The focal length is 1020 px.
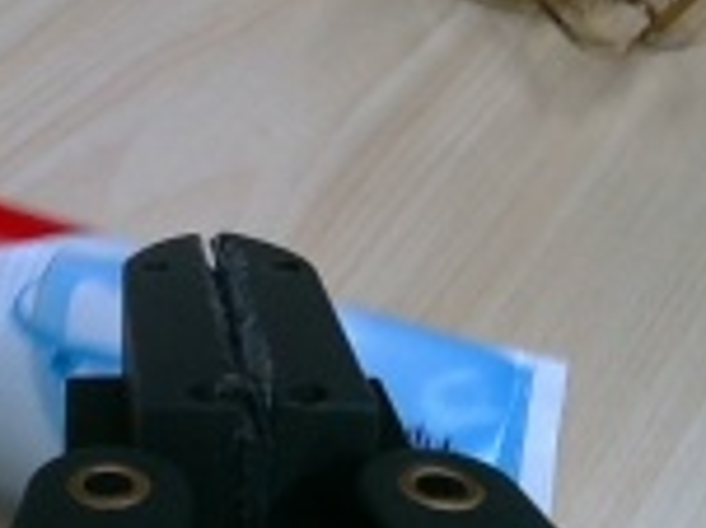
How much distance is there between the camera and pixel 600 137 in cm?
22.5

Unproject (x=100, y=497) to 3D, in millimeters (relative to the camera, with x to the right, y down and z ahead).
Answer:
(-18, 17, 72)

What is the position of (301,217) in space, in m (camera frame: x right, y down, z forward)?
(-0.010, -0.009, 0.194)

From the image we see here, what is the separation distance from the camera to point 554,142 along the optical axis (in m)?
0.22

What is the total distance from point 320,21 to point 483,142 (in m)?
0.04

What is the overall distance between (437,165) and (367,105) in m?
0.02

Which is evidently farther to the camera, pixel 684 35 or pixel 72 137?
pixel 684 35

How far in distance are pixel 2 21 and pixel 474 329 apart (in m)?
0.11

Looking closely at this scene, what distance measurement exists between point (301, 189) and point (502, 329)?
4.5 centimetres

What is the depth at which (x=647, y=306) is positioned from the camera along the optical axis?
0.21m

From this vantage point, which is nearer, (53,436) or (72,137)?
(53,436)

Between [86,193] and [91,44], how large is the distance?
3.6 centimetres

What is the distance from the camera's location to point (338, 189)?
19.9cm

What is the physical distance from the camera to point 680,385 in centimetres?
19.9

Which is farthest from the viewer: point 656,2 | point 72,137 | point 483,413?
point 656,2

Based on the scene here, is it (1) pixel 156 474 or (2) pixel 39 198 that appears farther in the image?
(2) pixel 39 198

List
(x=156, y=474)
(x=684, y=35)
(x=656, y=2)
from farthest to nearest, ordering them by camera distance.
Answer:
(x=656, y=2) → (x=684, y=35) → (x=156, y=474)

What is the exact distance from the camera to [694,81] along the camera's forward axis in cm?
24.1

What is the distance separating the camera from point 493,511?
0.07 meters

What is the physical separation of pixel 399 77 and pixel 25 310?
0.11 meters

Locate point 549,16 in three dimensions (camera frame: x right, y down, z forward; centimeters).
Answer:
(4.1, -5.4, 23.6)

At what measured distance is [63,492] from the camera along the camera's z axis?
0.224ft

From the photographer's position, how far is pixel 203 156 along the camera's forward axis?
0.637 ft
